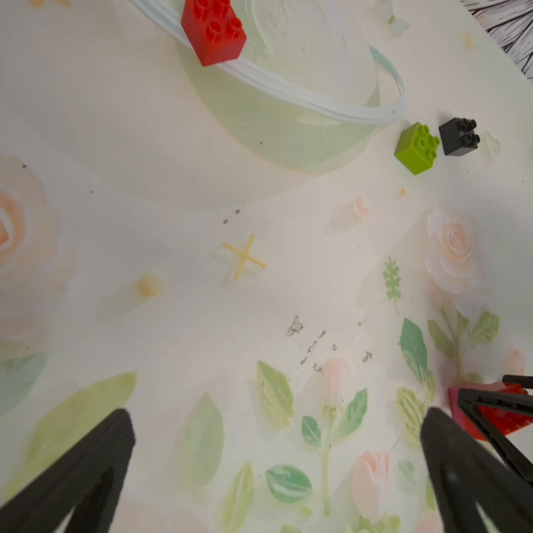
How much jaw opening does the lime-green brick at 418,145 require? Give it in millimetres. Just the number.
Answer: 41
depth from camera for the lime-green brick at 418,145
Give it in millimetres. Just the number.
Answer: 281
